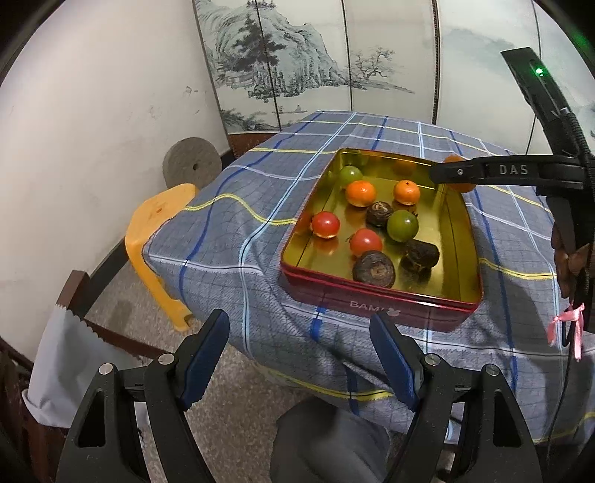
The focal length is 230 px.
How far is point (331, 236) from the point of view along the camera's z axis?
253 mm

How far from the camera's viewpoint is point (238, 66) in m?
1.09

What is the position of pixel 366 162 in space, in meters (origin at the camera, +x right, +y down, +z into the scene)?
(0.106, -0.137, 0.322)

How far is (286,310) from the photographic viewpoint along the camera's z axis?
19.1 cm

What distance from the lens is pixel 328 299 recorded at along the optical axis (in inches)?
7.52

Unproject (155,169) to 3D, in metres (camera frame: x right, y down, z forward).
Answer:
(-0.957, -0.550, 1.239)

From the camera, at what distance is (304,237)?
0.799ft

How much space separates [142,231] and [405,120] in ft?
2.96

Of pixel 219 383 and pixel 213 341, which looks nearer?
pixel 213 341

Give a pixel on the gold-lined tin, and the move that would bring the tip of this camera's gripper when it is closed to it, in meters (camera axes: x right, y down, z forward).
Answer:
[457, 237], offset (0.190, -0.050, 0.092)

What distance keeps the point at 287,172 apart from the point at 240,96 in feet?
4.47

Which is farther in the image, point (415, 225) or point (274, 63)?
point (274, 63)

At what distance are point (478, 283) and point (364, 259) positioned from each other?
107 millimetres

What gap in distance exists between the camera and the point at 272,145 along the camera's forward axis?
1.575 feet

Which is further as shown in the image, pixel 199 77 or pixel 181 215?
pixel 199 77

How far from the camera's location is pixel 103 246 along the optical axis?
105.0 centimetres

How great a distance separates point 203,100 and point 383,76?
50.59 inches

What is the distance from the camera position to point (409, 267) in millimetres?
223
